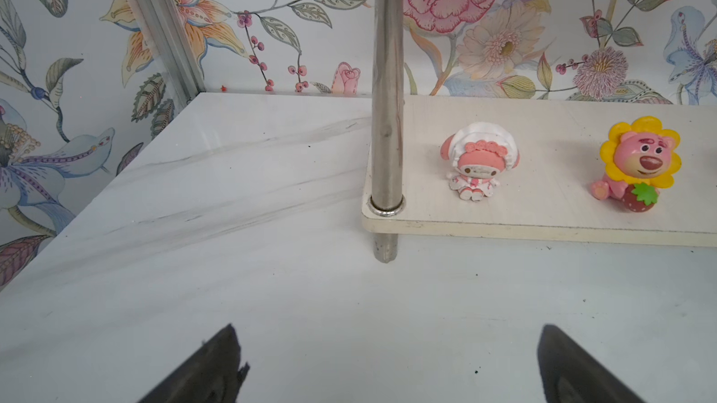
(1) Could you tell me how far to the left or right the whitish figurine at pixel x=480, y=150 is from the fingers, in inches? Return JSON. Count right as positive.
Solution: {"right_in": 2.6}
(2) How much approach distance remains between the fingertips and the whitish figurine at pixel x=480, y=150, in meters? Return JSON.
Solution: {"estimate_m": 0.144}
